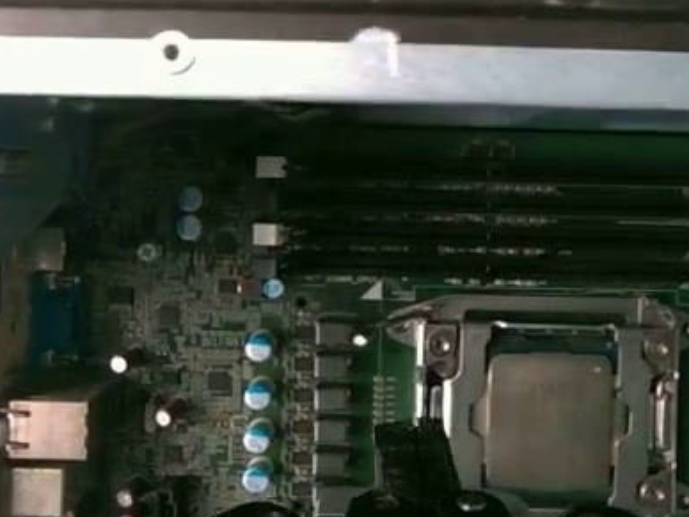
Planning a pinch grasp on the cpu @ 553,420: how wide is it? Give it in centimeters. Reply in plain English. From the image, the width of the cpu @ 553,420 is estimated at 4.0 cm.
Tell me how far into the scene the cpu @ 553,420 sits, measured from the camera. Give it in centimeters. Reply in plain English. The estimated depth of the cpu @ 553,420 from the camera is 22.0 cm.
